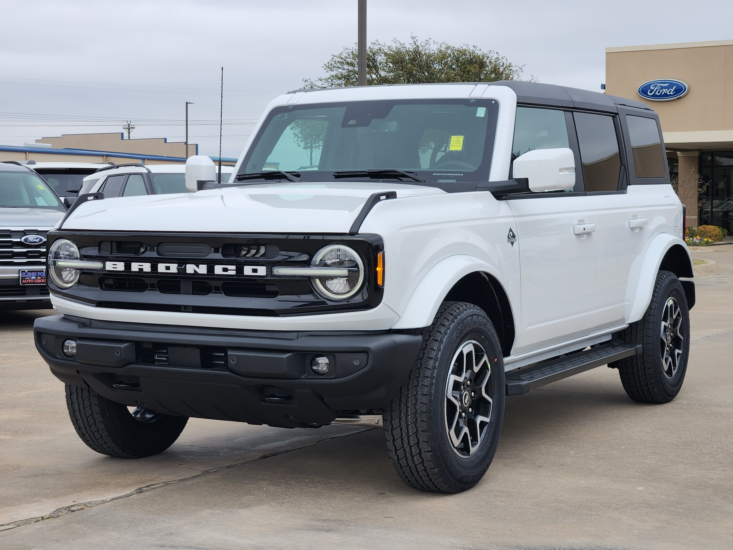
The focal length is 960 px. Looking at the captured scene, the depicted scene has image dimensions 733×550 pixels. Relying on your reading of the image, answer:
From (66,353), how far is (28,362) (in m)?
4.31

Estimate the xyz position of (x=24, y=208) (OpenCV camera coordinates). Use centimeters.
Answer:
(-422, -82, 1189)

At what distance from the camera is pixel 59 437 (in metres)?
5.84

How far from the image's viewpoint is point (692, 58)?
3278 cm

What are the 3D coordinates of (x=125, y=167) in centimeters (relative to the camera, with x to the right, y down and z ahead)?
(-361, -161, 1442)

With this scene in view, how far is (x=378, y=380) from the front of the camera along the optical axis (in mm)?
4020

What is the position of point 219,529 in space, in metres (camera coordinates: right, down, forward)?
(-0.61, 1.06, 4.04)

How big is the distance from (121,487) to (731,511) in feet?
9.43

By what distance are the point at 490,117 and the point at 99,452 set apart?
9.31 ft

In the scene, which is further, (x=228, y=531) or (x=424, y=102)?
(x=424, y=102)

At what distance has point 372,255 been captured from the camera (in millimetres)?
3973

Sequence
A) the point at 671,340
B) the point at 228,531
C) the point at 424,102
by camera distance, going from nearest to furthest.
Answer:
the point at 228,531
the point at 424,102
the point at 671,340

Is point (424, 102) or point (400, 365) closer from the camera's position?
point (400, 365)

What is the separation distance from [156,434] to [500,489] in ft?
6.46

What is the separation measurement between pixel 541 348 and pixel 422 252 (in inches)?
59.9

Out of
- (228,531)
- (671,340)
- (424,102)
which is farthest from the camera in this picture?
(671,340)

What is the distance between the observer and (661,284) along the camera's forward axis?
6.69m

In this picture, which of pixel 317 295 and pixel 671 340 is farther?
pixel 671 340

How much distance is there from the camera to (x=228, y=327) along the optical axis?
4.18 metres

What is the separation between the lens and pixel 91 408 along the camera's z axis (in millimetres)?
5039

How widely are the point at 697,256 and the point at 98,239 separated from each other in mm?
22845

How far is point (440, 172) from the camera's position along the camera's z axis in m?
5.26

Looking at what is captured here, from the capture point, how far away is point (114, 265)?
4.44 metres
